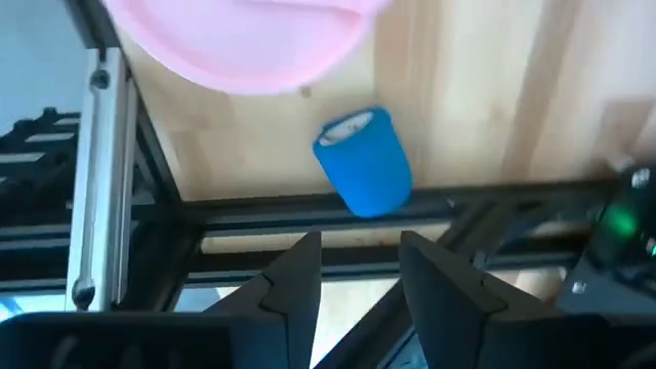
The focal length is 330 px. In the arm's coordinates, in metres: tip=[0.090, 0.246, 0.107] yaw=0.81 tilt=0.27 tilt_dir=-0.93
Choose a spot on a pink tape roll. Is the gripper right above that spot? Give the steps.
Pink tape roll: at (246, 41)
Spot straight below the gripper: (356, 100)
Error right in the image: about -0.039 m
Error up in the image: about 0.054 m
Image right, in the arm's axes = (cos(yaw), sin(yaw)) = (cos(0.81), sin(0.81)) = (0.689, 0.724)
Image up, in the arm's axes = (-sin(yaw), cos(yaw)) = (-0.724, 0.689)
Move = error right * image right + error up * image up = -0.039 * (0.689, 0.724) + 0.054 * (-0.724, 0.689) = (-0.066, 0.009) m
Goal = tip + move = (0.090, 0.246) + (-0.066, 0.009) = (0.024, 0.255) m
Distance to move = sqrt((-0.066)^2 + 0.009^2) = 0.067 m
Lined up (within 0.02 m)? 0.067 >= 0.02, so no
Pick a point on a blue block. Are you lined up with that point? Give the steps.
Blue block: at (365, 162)
Spot straight below the gripper: (356, 100)
Error right in the image: about 0.006 m
Error up in the image: about -0.023 m
Image right, in the arm's axes = (cos(yaw), sin(yaw)) = (cos(0.81), sin(0.81)) = (0.689, 0.724)
Image up, in the arm's axes = (-sin(yaw), cos(yaw)) = (-0.724, 0.689)
Move = error right * image right + error up * image up = 0.006 * (0.689, 0.724) + (-0.023) * (-0.724, 0.689) = (0.021, -0.012) m
Goal = tip + move = (0.090, 0.246) + (0.021, -0.012) = (0.111, 0.234) m
Distance to move = sqrt(0.021^2 + (-0.012)^2) = 0.024 m
Lined up (within 0.02 m)? 0.024 >= 0.02, so no
